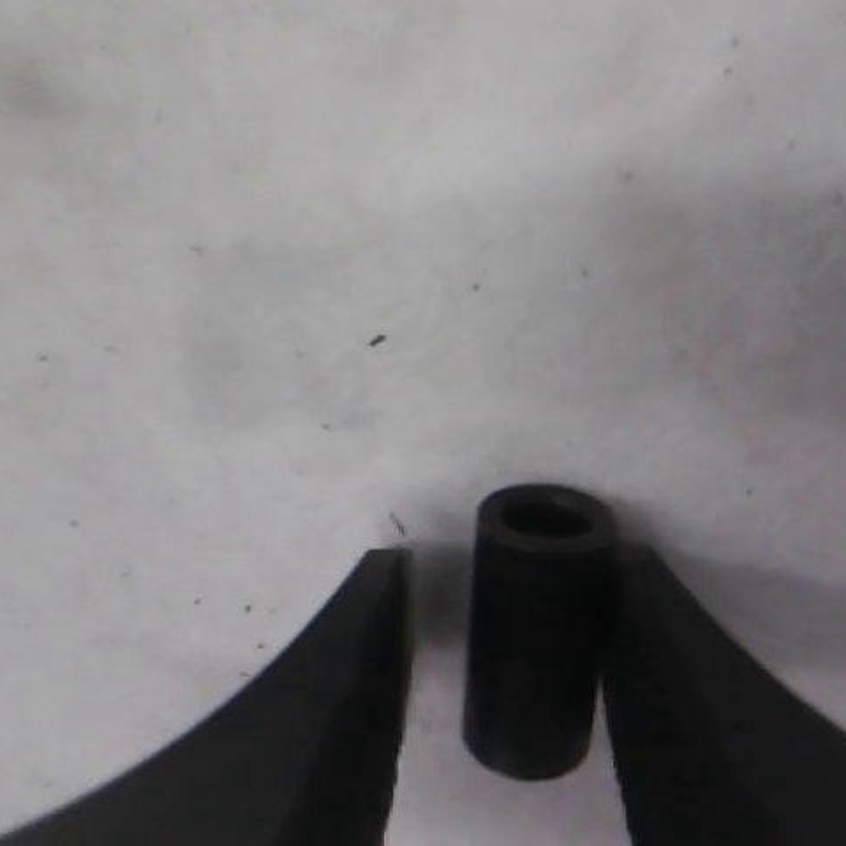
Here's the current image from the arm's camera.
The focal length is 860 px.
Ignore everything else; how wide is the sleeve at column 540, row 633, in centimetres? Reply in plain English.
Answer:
1.8 cm or so.
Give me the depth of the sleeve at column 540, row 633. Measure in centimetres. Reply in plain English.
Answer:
Its depth is about 10.2 cm.
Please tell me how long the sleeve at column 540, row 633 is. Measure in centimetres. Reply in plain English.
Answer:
3.7 cm or so.
